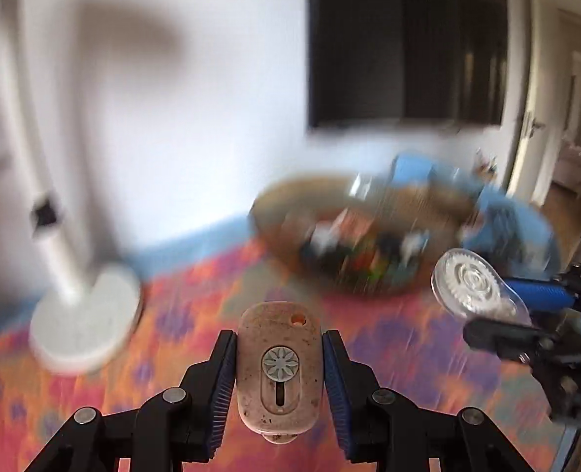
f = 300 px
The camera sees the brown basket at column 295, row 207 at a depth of 45 centimeters.
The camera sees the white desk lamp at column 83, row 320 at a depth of 28 centimeters.
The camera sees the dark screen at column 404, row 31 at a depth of 42 centimeters.
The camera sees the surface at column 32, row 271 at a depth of 32 centimeters.
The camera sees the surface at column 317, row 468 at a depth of 18 centimeters.
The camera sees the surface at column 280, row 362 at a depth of 11 centimeters.
